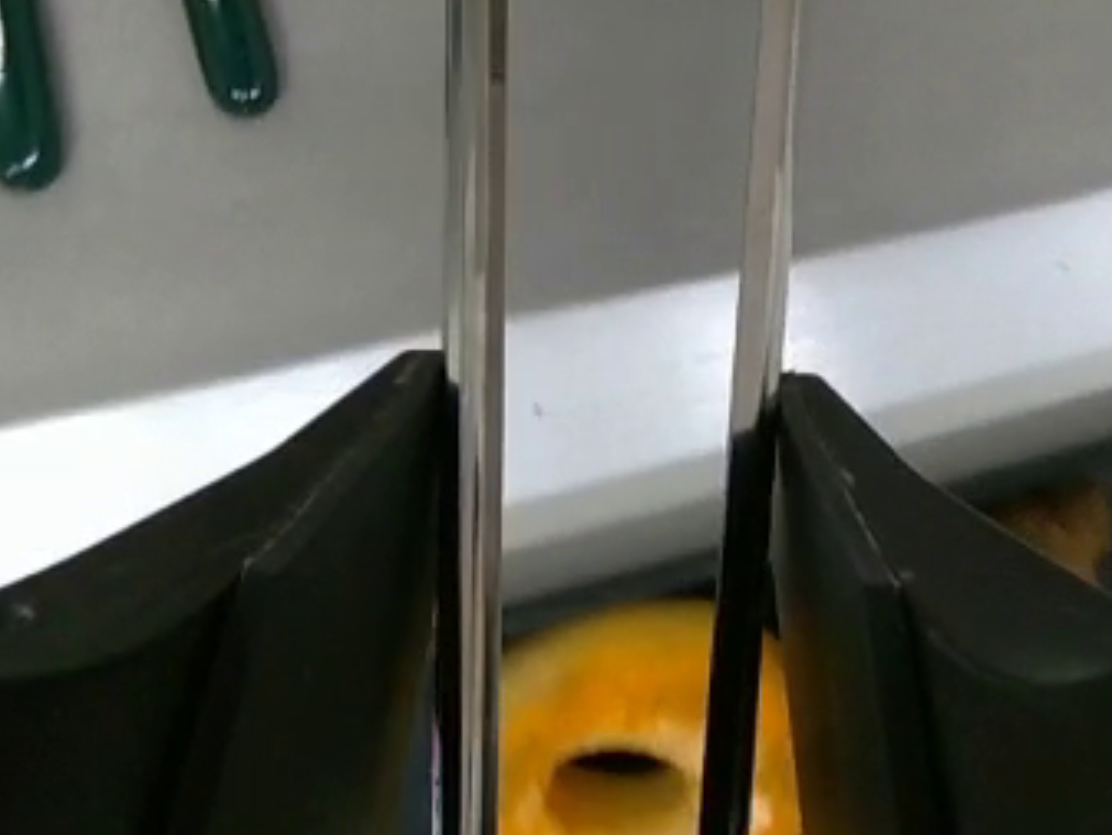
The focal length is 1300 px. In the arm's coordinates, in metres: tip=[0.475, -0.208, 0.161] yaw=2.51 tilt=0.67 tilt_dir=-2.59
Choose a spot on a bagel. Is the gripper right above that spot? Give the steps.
Bagel: at (608, 691)
Going straight down, the gripper lands at: (451, 159)
Gap right in the picture ≈ 0.029 m
Gap up in the picture ≈ -0.120 m
Picture right, in the arm's axes = (cos(yaw), sin(yaw)) = (cos(2.51), sin(2.51)) = (-0.807, 0.590)
Picture up, in the arm's axes = (-sin(yaw), cos(yaw)) = (-0.590, -0.807)
Move = gap right × picture right + gap up × picture up = 0.029 × (-0.807, 0.590) + (-0.120) × (-0.590, -0.807) = (0.047, 0.114) m
Goal = tip + move = (0.475, -0.208) + (0.047, 0.114) = (0.522, -0.094) m
Distance to move = √(0.047² + 0.114²) = 0.123 m
Lined up (within 0.02 m)? 0.123 ≥ 0.02, so no
